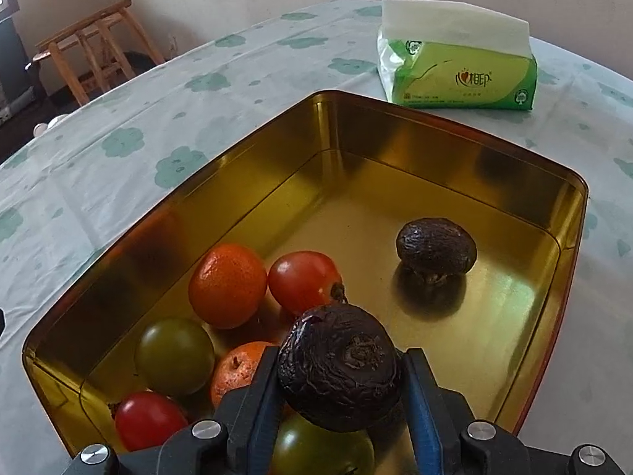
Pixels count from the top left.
[request] How far apart, point to point, are the dark wrinkled fruit at (435, 245) and the gold tin tray at (463, 162)? Give it in inches.
[reply] approximately 2.7 in
[request] To grasp the dark wrinkled fruit, what opening width is needed? Give it in inches.
[reply] approximately 1.5 in
[request] Give the depth of the dark wrinkled fruit relative to the camera. Give it in inches.
[reply] approximately 6.8 in
[request] Do you think the green tissue pack or the gold tin tray is closer to the camera?
[reply] the gold tin tray
